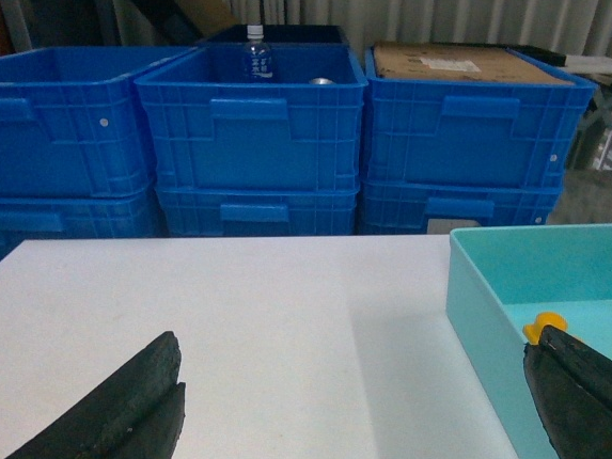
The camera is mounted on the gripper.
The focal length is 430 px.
point 416,61 vs point 408,444 closest - point 408,444
further back: point 452,177 or point 563,382 - point 452,177
distant one of point 372,358, point 173,413 - point 372,358
d(point 173,413, point 372,358) - 35.8 cm
